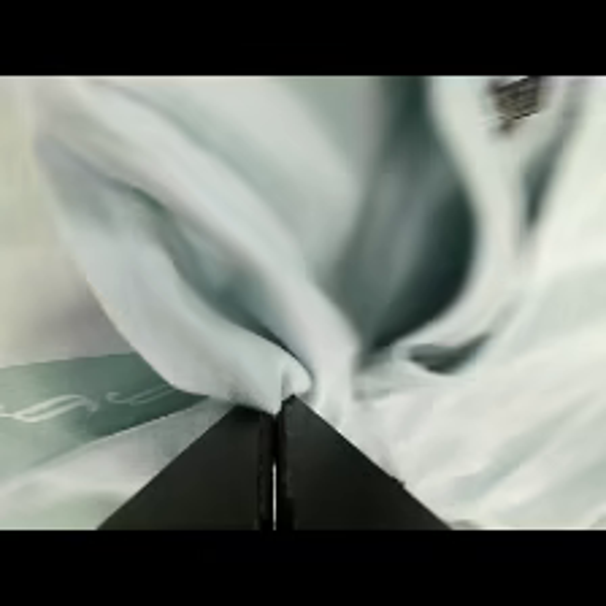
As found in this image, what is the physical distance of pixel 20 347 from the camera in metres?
0.20
